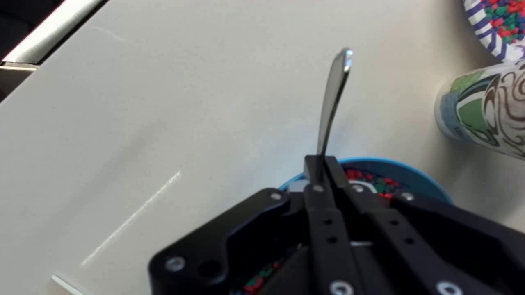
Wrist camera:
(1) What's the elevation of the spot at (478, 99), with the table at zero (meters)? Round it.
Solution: 0.05 meters
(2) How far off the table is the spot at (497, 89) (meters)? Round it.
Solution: 0.06 meters
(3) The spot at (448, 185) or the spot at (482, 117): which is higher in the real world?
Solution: The spot at (482, 117)
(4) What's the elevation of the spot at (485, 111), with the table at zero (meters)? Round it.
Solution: 0.06 meters
